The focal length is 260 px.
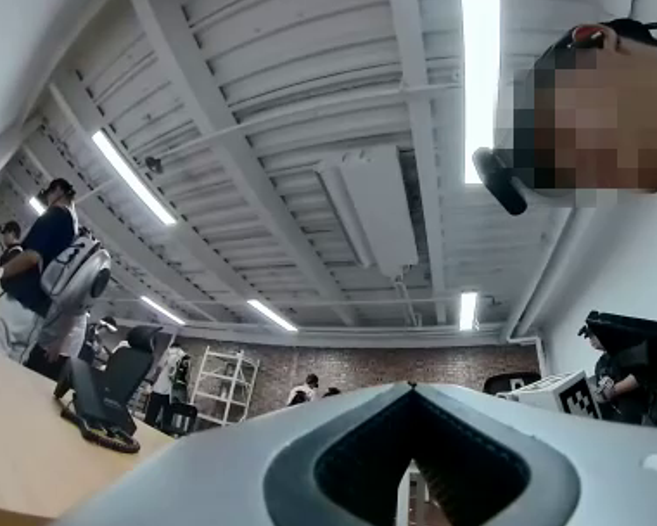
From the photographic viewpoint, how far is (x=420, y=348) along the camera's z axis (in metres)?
4.375

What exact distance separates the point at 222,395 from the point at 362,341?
9.586 ft

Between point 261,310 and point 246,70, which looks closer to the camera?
point 246,70

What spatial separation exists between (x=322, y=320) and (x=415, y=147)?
3.994 meters

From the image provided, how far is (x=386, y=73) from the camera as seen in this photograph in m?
1.672

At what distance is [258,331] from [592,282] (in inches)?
229.90

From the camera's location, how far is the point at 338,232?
10.806 ft

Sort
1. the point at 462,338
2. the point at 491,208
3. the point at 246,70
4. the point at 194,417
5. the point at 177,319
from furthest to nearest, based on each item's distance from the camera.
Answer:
the point at 177,319
the point at 462,338
the point at 194,417
the point at 491,208
the point at 246,70

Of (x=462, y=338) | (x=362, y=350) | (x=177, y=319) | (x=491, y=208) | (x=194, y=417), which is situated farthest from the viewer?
(x=177, y=319)

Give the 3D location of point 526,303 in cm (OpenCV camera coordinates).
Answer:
(252.9, 56.5, 271.8)

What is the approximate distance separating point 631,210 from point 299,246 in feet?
11.991

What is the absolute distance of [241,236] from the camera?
3779 mm

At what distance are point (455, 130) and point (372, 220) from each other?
3.745ft

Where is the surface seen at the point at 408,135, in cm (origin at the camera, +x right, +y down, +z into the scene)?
(64.3, -110.5, 202.4)

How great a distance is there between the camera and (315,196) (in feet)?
9.436

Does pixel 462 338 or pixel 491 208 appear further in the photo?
pixel 462 338

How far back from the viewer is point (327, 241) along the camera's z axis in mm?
3486

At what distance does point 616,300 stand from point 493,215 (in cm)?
162.0

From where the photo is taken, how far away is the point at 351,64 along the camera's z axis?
5.557ft

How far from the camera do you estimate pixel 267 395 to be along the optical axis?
490.7 centimetres

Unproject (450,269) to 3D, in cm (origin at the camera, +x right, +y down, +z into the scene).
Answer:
(164.6, 8.9, 328.5)

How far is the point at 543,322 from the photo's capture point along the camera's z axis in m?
3.321
